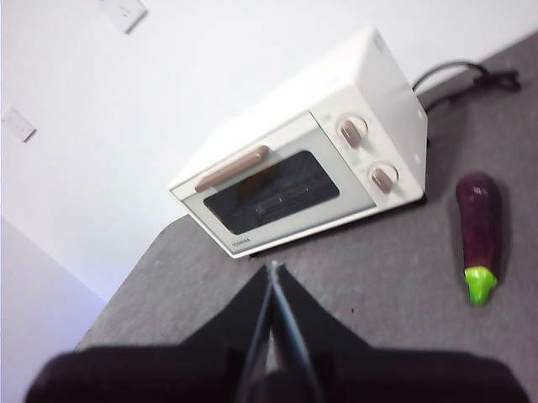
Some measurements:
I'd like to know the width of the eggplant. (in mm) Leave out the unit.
40
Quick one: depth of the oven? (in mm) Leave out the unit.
497
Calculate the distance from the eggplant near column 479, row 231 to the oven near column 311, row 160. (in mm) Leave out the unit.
212
